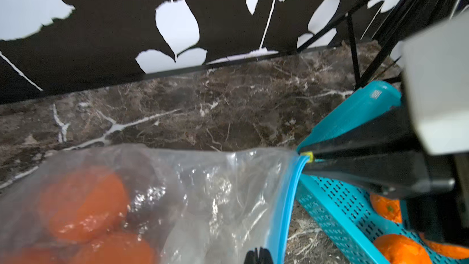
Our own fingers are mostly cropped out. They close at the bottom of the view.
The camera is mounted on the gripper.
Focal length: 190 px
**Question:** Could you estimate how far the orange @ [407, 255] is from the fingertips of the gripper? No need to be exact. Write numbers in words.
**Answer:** twenty-six centimetres

